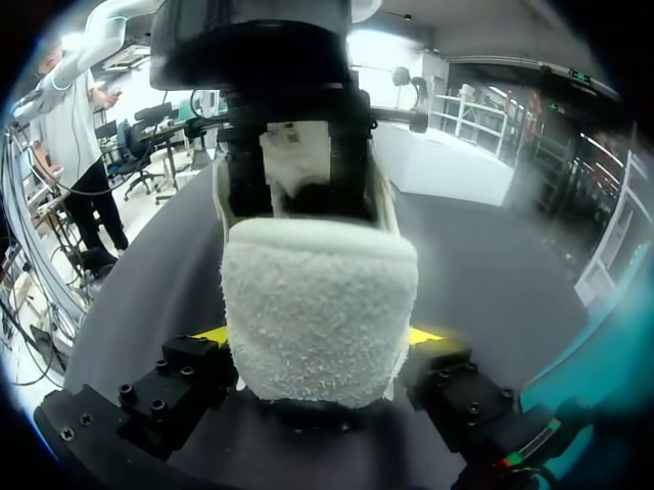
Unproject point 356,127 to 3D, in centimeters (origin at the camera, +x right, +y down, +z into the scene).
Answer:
(1.8, -5.9, 9.3)

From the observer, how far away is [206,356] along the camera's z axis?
6.3 centimetres

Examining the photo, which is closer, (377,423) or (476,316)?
(377,423)

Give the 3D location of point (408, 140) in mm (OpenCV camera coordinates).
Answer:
(143, -175, 300)

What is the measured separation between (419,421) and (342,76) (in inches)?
7.75

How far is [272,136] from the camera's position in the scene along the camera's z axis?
0.101m

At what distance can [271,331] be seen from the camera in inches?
2.42

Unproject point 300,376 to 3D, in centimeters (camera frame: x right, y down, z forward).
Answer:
(-0.7, 4.4, 6.5)

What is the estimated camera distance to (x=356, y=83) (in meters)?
0.082

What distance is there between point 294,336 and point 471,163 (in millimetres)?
415

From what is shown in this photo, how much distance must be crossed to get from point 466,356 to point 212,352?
0.099 m

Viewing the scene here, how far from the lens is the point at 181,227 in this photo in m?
0.234

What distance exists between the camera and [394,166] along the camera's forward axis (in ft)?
1.166

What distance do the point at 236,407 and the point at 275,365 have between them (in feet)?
0.240

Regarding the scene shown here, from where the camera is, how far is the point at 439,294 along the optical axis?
173mm

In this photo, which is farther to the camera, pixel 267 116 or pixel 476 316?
pixel 476 316

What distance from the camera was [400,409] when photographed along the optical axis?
100 millimetres

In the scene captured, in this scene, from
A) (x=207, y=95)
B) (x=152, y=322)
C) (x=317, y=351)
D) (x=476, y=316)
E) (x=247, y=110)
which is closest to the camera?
(x=317, y=351)

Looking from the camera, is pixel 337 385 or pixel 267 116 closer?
pixel 337 385

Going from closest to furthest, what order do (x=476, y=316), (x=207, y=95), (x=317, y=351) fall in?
(x=317, y=351) → (x=476, y=316) → (x=207, y=95)

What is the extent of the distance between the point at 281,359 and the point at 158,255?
8.34 inches

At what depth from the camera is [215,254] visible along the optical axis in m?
0.198
